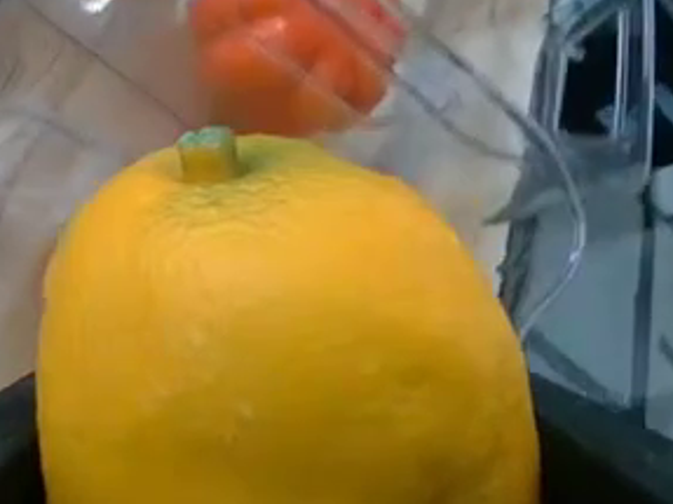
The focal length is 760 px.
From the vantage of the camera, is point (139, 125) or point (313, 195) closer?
point (313, 195)

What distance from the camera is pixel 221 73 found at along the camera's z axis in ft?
0.833

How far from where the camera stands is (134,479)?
69 millimetres

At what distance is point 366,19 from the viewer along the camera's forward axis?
0.259 metres

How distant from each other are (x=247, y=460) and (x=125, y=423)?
1.2 centimetres

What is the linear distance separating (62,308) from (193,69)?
0.218 metres

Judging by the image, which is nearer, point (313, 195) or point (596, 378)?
point (313, 195)

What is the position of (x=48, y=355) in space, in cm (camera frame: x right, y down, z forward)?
(-3.0, 1.1, 7.6)

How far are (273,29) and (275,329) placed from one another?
19.1 centimetres

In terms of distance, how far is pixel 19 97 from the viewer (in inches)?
9.18

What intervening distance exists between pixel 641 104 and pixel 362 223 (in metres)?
0.257

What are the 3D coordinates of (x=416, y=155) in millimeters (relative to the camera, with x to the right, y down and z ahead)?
(36, -45, 369)

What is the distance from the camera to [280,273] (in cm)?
7.1

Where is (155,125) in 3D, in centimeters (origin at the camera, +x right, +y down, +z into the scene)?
(-6.5, -4.6, 26.8)

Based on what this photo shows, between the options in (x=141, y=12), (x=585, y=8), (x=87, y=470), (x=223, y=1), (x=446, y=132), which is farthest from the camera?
(x=585, y=8)

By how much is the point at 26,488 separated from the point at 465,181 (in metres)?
0.337

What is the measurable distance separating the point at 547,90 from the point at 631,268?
7.019 feet

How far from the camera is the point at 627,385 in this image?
2.241 metres

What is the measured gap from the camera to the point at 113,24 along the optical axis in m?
0.268

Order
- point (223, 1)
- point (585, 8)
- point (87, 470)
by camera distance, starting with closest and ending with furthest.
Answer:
point (87, 470), point (223, 1), point (585, 8)

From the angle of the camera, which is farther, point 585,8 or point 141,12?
point 585,8

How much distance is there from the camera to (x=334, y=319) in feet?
0.231

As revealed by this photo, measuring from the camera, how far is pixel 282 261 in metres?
0.072
